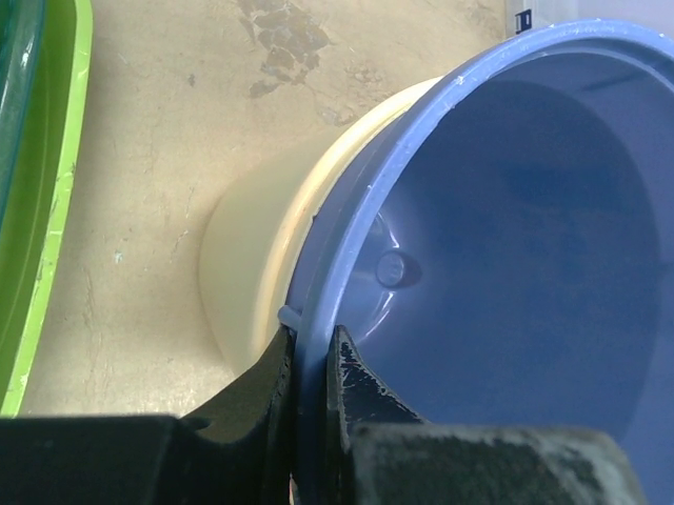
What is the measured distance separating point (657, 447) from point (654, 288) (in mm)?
81

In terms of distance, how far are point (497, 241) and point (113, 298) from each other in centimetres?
27.6

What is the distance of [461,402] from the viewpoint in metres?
0.248

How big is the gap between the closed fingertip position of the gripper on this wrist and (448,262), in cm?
13.7

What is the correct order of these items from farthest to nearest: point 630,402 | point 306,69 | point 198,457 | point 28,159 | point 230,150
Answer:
point 306,69
point 230,150
point 28,159
point 630,402
point 198,457

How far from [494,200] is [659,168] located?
0.076m

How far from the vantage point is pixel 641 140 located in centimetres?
20.3

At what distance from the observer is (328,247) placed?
0.119 meters

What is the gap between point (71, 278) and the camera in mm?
324

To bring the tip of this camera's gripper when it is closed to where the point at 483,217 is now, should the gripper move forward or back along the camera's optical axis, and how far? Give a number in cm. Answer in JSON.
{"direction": "forward", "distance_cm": 10.1}

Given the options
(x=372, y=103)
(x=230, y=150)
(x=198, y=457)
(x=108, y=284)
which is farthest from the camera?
(x=372, y=103)

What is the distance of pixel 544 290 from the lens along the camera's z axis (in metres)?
0.253

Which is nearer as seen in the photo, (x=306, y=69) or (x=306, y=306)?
(x=306, y=306)

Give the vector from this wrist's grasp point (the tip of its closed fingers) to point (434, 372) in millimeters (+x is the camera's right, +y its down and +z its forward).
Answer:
(61, 42, 108)

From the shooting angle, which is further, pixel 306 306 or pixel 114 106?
pixel 114 106

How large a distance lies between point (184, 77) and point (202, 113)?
3.1cm

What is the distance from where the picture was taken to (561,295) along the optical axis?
25.1 centimetres

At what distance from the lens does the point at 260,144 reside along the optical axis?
1.362 feet

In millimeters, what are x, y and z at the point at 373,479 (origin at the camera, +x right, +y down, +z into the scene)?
(3, 16, 31)

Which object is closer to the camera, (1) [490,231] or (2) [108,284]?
(1) [490,231]

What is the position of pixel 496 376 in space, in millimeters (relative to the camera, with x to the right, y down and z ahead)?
(90, 70, 252)

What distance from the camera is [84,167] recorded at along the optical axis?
330 millimetres

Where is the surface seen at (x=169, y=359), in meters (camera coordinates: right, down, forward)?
(-0.136, 0.086, 0.366)

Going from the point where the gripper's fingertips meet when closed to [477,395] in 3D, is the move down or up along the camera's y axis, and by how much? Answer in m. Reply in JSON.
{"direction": "down", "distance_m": 0.053}

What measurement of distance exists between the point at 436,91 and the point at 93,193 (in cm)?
29.5

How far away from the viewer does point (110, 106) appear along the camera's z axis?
1.116ft

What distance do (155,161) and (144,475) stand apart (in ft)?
1.196
